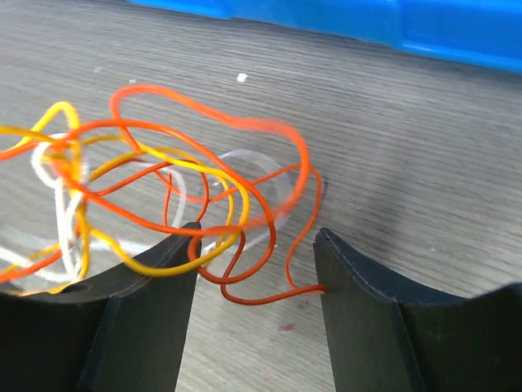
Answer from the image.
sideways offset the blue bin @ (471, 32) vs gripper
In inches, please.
Close to 2.9 in right.
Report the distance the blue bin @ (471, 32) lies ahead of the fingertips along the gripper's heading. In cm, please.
That'd be 3.1 cm.
